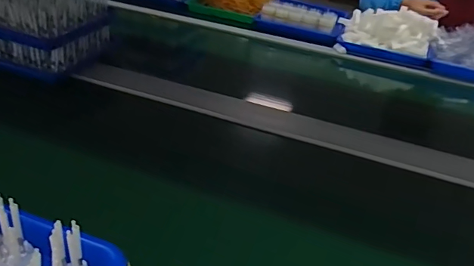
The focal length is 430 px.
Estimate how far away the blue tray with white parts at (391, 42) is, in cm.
118.7
